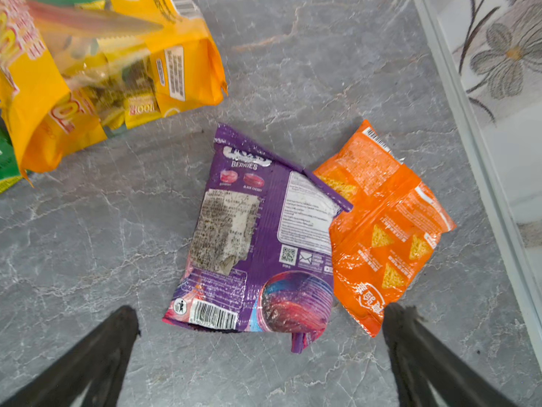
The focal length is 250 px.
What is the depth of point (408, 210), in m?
0.231
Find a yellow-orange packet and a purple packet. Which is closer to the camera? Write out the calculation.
Yellow-orange packet: pixel (88, 62), depth ≈ 14.7 cm
Purple packet: pixel (259, 241), depth ≈ 18.5 cm
Comparison: 14.7 < 18.5
Closer to the camera: yellow-orange packet
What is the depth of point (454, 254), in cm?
26.0
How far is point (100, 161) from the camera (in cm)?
21.9
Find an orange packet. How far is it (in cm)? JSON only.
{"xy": [388, 233], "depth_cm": 23.0}
